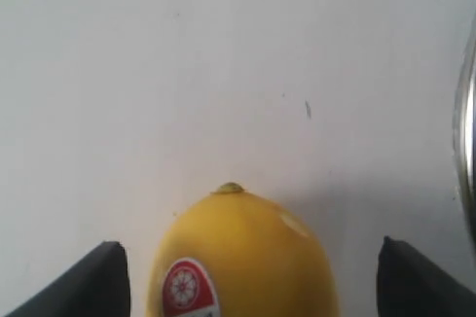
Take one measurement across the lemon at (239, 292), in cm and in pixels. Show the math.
Actual size ~ 5.3 cm
Opposite edges: (148, 292), (335, 292)
Apparent size = 335 - 148 = 187 px
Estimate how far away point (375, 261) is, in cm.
19.1
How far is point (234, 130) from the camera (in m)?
0.18
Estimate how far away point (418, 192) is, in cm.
19.4
